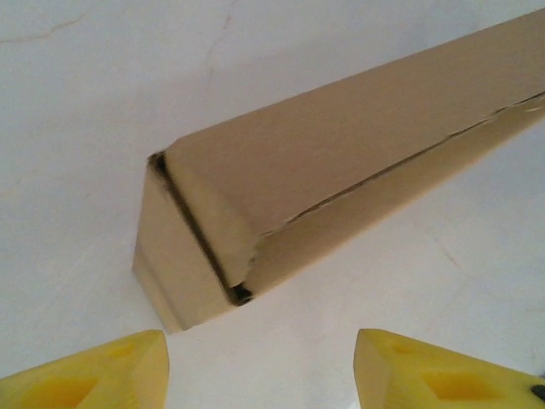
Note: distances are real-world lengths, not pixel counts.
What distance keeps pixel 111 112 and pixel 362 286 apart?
0.229 metres

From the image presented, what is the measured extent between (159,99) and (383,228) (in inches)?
8.21

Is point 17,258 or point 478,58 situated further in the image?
point 17,258

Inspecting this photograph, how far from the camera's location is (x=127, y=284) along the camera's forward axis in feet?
0.800

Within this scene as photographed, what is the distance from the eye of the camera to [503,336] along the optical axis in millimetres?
334

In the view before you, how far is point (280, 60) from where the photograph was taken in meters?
0.353

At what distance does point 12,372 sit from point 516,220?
1.409 feet

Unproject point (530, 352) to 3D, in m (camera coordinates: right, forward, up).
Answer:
(0.219, 0.338, -0.125)

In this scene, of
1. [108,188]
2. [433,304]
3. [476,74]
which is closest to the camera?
[476,74]

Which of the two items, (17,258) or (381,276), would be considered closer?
(17,258)

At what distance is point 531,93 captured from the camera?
6.14 inches

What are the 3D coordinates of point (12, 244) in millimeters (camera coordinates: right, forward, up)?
(-158, 228, -24)

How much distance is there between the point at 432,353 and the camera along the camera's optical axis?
0.257 ft

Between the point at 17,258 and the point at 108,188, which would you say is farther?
the point at 108,188

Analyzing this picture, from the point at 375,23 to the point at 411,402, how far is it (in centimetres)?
42.9

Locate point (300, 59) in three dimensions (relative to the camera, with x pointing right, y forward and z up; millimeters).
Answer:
(26, 362, 134)

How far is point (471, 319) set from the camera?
328 mm

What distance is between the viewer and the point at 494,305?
34.2 centimetres

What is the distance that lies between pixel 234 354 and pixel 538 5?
0.619 metres

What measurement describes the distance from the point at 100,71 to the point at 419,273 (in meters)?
0.299

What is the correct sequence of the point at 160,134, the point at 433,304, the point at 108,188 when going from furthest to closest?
1. the point at 433,304
2. the point at 160,134
3. the point at 108,188

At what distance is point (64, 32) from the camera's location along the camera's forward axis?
11.32 inches

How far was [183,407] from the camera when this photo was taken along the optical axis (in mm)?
231
